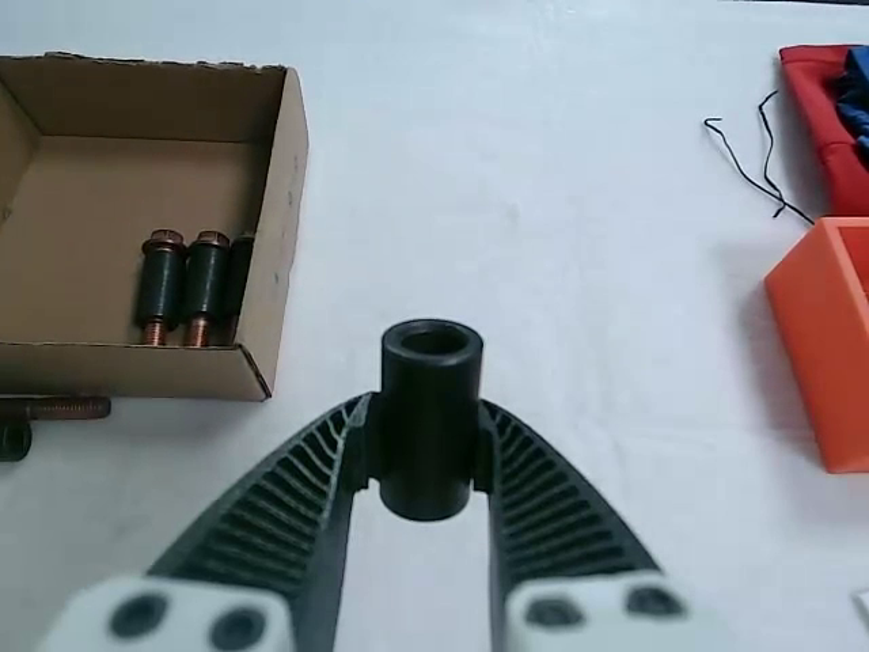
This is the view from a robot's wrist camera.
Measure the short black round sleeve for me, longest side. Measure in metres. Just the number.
0.045
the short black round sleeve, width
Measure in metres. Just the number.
0.021
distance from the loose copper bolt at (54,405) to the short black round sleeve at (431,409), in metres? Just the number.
0.211
